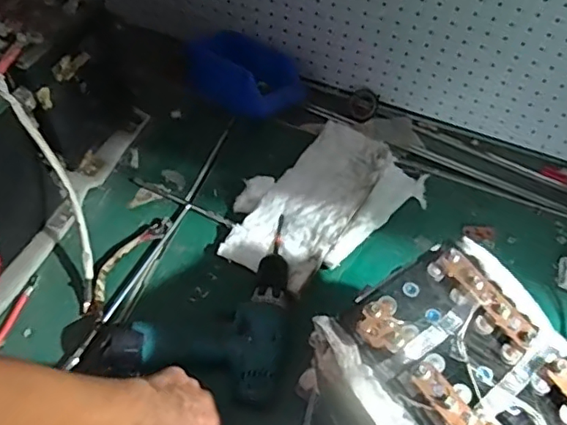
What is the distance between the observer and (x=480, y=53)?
816 mm

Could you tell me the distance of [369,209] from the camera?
77.7 centimetres

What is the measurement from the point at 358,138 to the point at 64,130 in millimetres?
405

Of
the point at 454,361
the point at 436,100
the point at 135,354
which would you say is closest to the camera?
the point at 454,361

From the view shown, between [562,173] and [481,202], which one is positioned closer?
[481,202]

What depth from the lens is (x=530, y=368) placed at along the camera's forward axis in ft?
1.53

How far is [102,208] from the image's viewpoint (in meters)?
0.79

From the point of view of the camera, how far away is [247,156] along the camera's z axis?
0.83 metres

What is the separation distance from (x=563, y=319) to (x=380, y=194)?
28.6 cm

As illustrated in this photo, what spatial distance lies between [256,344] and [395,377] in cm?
23.3

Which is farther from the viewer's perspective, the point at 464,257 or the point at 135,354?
the point at 135,354

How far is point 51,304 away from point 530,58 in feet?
2.38

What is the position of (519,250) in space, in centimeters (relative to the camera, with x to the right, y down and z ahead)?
(32.9, 5.4, 78.7)

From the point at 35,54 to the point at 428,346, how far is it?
0.54m

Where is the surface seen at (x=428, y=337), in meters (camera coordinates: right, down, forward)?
(0.123, 0.106, 0.478)

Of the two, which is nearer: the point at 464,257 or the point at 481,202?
the point at 464,257

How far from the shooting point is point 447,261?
0.51 m

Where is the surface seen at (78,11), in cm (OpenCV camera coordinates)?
(-25.0, -24.5, 68.8)

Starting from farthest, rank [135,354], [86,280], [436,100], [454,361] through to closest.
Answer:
[436,100]
[86,280]
[135,354]
[454,361]

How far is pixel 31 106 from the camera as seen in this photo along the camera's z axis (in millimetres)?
688

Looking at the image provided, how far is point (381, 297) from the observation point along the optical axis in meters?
0.50

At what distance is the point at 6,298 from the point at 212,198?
29.5 centimetres

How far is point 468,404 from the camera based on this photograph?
0.46 m
